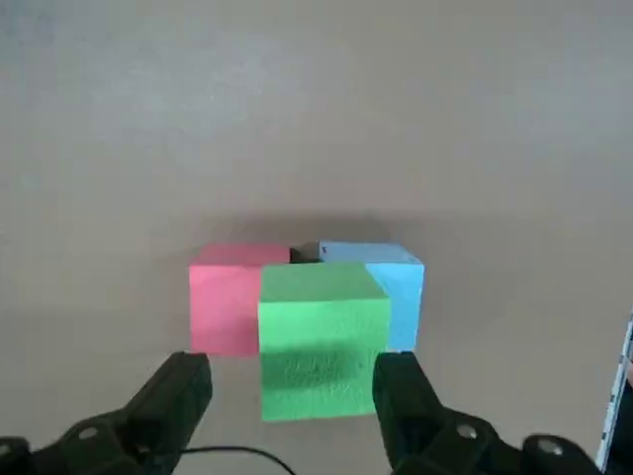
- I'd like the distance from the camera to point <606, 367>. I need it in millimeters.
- ~338 mm
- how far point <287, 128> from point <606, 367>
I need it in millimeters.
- ~345 mm
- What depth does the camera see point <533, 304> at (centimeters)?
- ~31.7 cm
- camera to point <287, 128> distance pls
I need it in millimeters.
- ~269 mm
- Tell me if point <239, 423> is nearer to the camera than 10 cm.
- no
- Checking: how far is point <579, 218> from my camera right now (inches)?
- ~12.0 in
